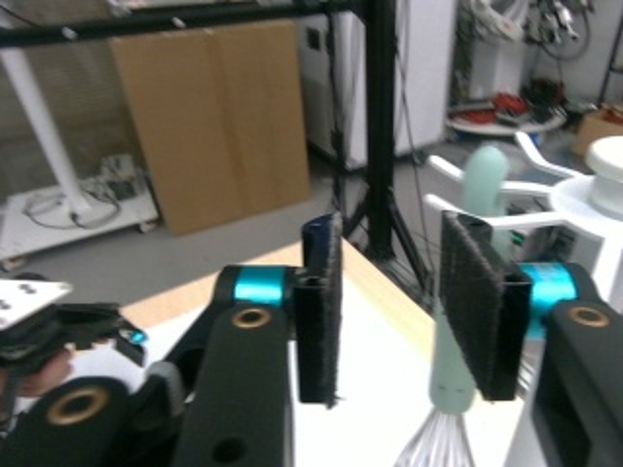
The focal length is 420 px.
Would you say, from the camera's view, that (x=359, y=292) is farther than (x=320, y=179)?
No

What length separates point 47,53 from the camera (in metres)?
2.140

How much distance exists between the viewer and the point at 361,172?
235.8 centimetres

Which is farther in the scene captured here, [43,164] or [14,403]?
[43,164]

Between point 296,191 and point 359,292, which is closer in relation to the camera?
point 359,292

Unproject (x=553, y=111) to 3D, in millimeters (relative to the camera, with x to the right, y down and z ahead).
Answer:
(1689, -850, 2798)

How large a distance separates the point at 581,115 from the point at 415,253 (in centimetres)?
200.6

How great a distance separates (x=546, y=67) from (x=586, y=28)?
0.376 meters

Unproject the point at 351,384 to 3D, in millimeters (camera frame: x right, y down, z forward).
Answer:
(54, 199, 557)

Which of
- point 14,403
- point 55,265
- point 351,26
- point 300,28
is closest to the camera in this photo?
point 14,403

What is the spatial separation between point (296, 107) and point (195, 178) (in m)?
0.574

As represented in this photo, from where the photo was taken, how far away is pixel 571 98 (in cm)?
291.5

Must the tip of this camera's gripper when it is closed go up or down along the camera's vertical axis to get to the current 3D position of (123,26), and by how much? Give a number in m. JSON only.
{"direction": "up", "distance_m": 0.502}

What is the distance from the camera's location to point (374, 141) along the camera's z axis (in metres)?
1.492

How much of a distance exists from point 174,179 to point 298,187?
0.616 m

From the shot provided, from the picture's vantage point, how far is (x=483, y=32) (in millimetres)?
2540

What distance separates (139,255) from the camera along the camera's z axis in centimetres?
199.4

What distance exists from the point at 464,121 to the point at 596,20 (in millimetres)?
1089

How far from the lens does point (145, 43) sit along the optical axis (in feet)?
5.461

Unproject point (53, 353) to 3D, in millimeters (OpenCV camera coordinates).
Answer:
(-248, 116, 430)

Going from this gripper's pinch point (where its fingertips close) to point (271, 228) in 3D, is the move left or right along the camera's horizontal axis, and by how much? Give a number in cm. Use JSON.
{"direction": "left", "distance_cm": 20.7}

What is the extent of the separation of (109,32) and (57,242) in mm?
1272

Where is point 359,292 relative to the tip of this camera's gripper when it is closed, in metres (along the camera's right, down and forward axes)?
(0.062, 0.093, 0.594)

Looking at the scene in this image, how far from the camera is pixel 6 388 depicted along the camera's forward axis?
38.4 centimetres

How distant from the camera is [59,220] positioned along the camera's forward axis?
85.27 inches

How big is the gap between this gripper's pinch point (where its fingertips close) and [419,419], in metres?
0.463

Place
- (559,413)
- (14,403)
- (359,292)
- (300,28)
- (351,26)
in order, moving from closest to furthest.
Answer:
(559,413) → (14,403) → (359,292) → (351,26) → (300,28)
